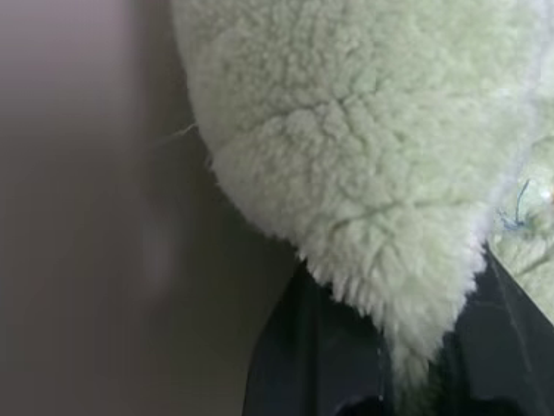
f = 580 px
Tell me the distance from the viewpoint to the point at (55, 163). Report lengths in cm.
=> 9.2 cm
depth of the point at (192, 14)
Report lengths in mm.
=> 78 mm
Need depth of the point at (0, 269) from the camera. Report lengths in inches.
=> 3.4 in
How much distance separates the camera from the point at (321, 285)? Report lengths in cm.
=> 6.6 cm
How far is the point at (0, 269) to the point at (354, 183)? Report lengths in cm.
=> 5.4 cm
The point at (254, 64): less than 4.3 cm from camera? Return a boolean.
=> false
